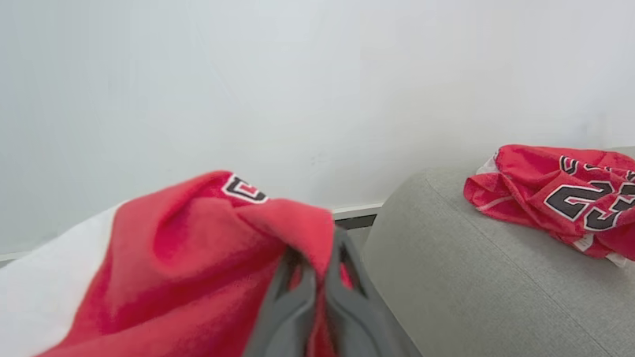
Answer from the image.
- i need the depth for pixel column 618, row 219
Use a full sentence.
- From the lens, pixel column 618, row 219 is about 41.2 centimetres away.
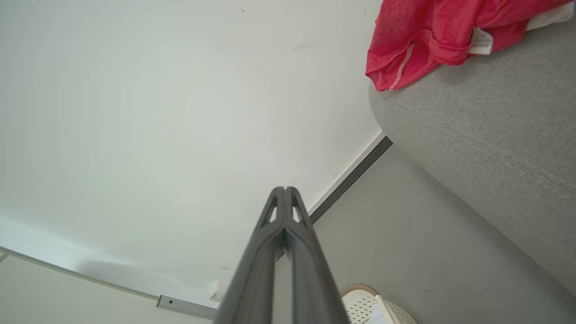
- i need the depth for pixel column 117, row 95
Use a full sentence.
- From the lens, pixel column 117, row 95 is about 58.7 centimetres away.
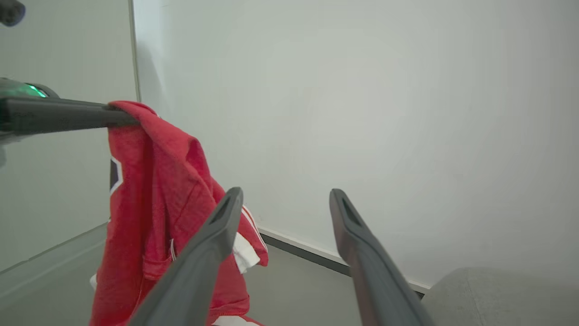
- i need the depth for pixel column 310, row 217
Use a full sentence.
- From the lens, pixel column 310, row 217 is about 78.2 centimetres away.
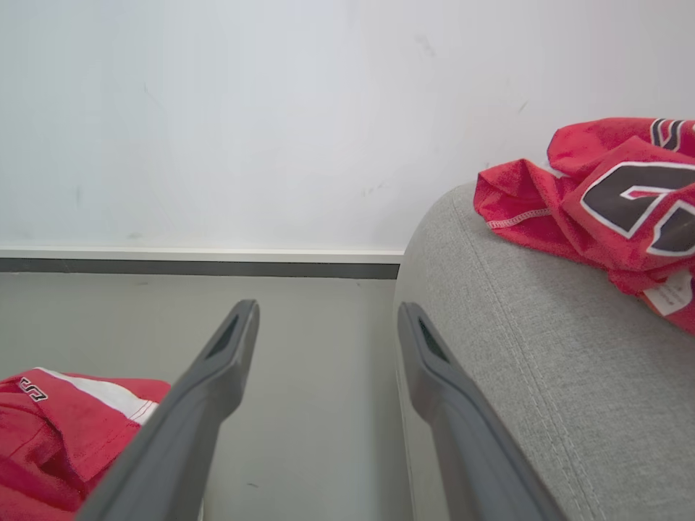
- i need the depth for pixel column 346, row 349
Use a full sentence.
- From the lens, pixel column 346, row 349 is about 61.9 centimetres away.
